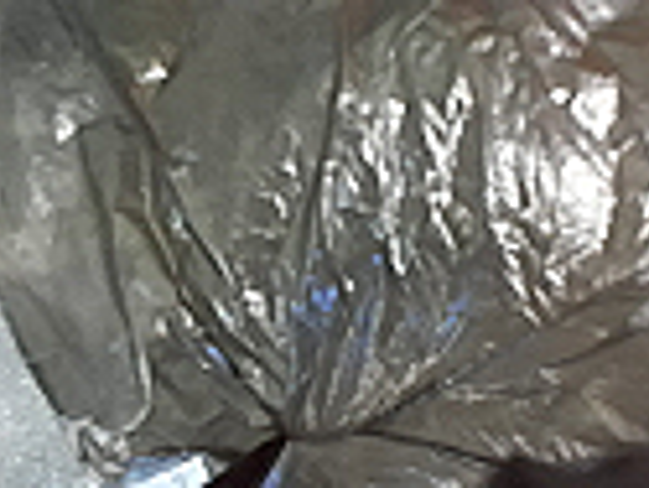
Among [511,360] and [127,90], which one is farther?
[127,90]

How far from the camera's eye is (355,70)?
0.13m

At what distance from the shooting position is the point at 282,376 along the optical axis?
0.13 m

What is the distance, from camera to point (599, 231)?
0.12 metres

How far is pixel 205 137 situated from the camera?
5.49 inches

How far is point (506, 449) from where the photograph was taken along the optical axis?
4.94 inches

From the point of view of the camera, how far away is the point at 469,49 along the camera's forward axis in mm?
123

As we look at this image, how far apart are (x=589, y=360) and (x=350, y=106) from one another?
0.10 m

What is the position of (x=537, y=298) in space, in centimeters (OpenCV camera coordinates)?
(5.7, 1.5, 12.2)

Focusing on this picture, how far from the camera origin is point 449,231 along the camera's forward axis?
4.91 inches

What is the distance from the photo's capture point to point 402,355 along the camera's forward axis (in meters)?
0.13

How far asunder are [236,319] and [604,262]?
0.10 metres

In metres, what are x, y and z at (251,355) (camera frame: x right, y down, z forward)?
(-0.020, 0.031, 0.132)

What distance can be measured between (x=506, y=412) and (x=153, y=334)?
10.3 cm

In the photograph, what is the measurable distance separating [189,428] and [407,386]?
6.8 cm

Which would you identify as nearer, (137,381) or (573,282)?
(573,282)

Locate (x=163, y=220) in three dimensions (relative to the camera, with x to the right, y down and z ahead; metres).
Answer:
(-0.046, -0.007, 0.141)

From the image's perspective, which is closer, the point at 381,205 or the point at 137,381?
the point at 381,205

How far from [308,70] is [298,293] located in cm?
6.2

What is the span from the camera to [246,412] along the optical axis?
13.4 cm

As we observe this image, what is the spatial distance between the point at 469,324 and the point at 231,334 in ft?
0.22
